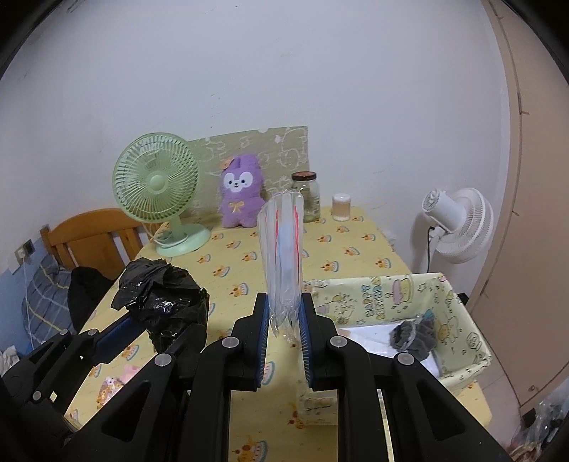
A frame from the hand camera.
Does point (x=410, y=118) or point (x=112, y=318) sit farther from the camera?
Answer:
point (x=410, y=118)
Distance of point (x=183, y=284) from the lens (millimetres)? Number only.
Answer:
126
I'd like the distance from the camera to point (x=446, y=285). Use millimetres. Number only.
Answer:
223
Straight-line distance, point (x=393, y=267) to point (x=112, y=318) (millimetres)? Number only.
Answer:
604
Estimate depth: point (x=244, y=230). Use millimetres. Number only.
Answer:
633
